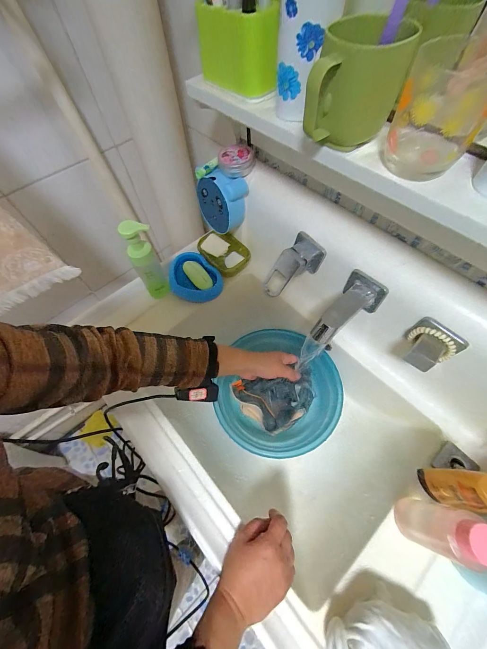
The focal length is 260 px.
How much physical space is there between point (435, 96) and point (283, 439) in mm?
544

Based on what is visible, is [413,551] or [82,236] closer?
[413,551]

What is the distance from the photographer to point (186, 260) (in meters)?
0.591

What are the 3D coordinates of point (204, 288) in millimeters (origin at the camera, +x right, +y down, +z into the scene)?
(-84, -77, 558)

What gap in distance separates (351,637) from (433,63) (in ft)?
1.898

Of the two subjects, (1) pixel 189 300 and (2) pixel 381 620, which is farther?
(1) pixel 189 300

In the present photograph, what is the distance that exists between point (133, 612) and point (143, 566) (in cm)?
4.1

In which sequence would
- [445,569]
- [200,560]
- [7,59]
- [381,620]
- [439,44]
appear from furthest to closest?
[200,560]
[7,59]
[445,569]
[381,620]
[439,44]

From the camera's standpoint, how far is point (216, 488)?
0.414 metres

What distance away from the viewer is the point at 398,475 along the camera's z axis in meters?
0.432

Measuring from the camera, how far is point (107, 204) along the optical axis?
0.683 metres

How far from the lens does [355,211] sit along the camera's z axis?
1.404 feet

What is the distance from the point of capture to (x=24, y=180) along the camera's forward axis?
1.754ft

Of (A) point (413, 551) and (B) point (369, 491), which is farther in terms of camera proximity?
(B) point (369, 491)

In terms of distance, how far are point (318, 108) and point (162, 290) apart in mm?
413

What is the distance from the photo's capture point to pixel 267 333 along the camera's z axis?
0.593m

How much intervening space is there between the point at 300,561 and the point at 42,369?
0.456m

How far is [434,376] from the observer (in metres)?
0.442

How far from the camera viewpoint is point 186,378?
395 millimetres

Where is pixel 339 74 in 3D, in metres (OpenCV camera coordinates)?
(0.086, -0.223, 0.234)

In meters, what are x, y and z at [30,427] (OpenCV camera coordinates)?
(-0.783, 0.378, 0.966)

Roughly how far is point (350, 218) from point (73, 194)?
0.604m

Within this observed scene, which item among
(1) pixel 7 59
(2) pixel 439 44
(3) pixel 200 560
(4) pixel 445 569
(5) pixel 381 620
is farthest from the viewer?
(3) pixel 200 560
